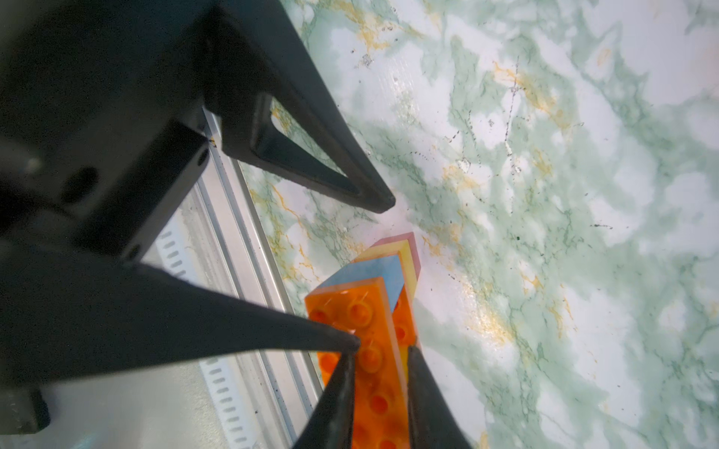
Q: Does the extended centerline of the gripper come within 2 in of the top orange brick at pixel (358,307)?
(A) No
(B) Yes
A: (B) Yes
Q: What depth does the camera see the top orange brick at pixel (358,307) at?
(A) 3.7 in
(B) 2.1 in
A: (A) 3.7 in
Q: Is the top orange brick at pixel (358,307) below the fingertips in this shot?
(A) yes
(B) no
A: (B) no
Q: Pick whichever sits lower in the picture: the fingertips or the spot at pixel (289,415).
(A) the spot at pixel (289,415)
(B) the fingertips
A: (A) the spot at pixel (289,415)
